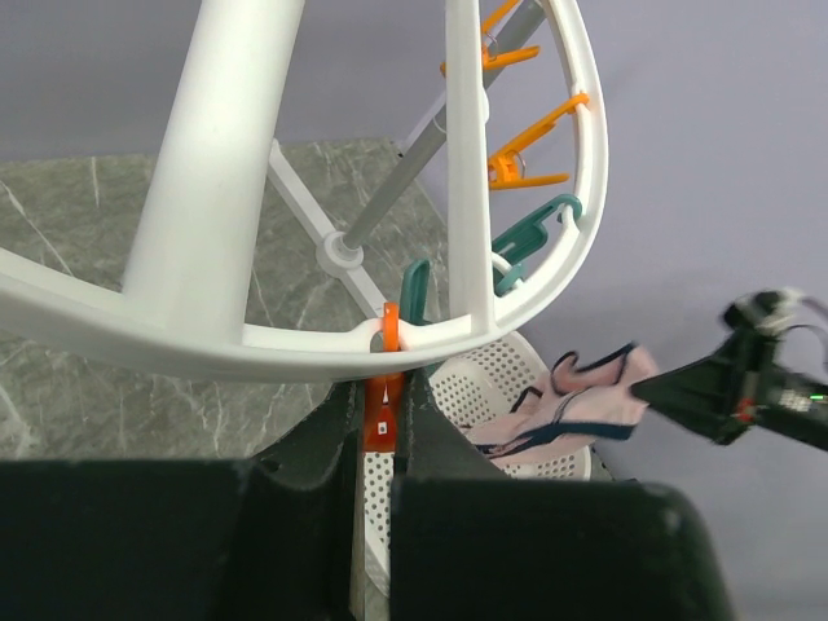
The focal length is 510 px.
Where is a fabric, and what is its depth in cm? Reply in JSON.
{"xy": [576, 406], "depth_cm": 50.2}
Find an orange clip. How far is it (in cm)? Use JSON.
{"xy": [507, 167], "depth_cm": 27.5}
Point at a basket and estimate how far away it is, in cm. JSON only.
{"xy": [479, 384], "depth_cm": 71.2}
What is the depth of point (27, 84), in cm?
43.6
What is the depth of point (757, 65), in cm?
57.8
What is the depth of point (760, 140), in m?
0.596
